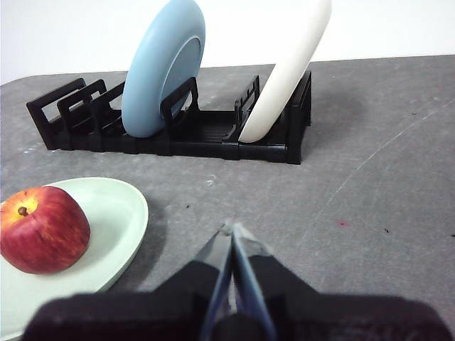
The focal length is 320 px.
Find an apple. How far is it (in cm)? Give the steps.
Pixel: (45, 236)
Opposite edges: (45, 186), (45, 273)
Size in pixels = 273 - 186 = 87 px
Actual size: about 7.3 cm
Depth = focal length * actual size / size in pixels = 320 * 7.3 / 87 = 26.9 cm
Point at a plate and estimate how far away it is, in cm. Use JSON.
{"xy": [114, 206], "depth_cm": 35.8}
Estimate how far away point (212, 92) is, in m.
0.644
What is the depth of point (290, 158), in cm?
39.2
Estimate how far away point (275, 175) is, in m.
0.379
